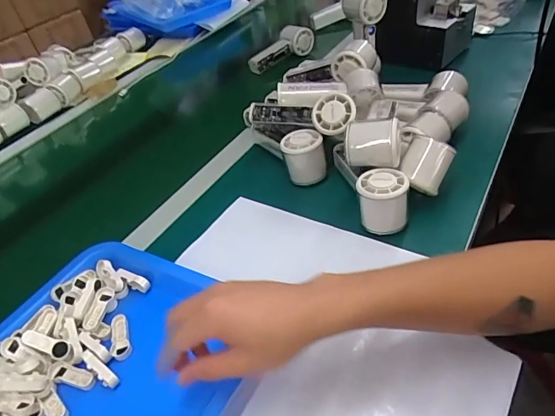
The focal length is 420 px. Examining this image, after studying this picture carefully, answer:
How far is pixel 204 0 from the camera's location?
121.5cm

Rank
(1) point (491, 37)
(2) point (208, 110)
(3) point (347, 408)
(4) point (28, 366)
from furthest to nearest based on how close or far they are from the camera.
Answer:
(2) point (208, 110), (1) point (491, 37), (4) point (28, 366), (3) point (347, 408)

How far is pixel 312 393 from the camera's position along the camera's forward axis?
1.194ft

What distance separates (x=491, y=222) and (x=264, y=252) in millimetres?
806

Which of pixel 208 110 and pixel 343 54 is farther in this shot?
pixel 208 110

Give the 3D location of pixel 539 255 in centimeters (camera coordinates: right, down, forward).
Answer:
(20.3, 3.7, 32.8)

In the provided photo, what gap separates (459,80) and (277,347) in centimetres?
52.7

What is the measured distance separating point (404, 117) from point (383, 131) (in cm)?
16.8

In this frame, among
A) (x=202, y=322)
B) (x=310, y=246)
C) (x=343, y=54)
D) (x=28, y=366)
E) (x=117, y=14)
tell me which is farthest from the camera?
(x=117, y=14)

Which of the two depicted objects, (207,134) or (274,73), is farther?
(207,134)

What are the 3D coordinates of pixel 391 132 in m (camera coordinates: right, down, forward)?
(0.126, -0.084, 0.470)

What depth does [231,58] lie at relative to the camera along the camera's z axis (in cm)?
132.2

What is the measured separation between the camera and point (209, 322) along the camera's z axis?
29.9 centimetres

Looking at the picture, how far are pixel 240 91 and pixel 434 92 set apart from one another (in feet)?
3.04

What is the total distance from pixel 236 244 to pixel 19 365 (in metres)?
0.27

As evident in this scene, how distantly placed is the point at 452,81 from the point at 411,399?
0.47 meters

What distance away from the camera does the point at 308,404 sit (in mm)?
357

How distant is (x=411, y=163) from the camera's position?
519 mm

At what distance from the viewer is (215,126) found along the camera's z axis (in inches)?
57.70

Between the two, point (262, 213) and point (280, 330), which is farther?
point (262, 213)

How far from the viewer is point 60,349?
41.4 cm

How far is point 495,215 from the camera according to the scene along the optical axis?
111.3 cm

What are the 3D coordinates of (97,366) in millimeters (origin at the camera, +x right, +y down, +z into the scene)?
(-170, 149, 399)
